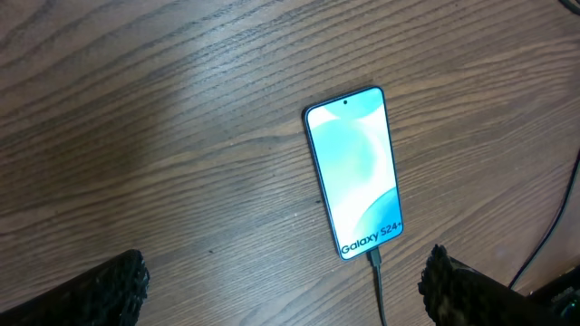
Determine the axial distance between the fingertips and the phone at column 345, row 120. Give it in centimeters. 16.9 centimeters
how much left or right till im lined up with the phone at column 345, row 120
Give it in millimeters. 47 millimeters to the right
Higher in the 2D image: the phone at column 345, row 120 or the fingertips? the phone at column 345, row 120
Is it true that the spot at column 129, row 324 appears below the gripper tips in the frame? yes
